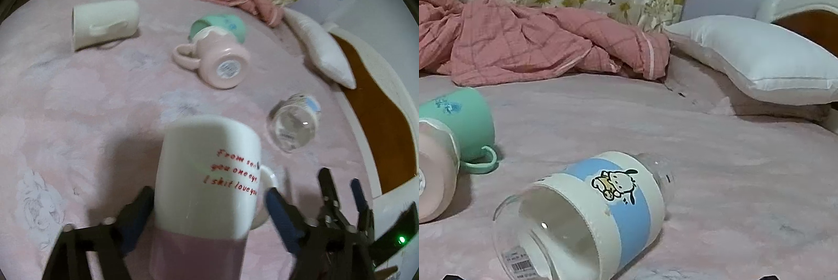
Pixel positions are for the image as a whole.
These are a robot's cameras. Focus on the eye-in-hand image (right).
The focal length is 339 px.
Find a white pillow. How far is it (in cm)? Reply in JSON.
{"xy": [766, 59], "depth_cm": 67.4}
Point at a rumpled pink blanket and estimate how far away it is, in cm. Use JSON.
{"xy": [458, 40], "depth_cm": 88.3}
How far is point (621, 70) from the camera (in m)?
1.085
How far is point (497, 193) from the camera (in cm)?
32.1
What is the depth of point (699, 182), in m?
0.394
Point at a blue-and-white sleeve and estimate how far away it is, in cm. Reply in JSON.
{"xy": [590, 216], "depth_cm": 18.9}
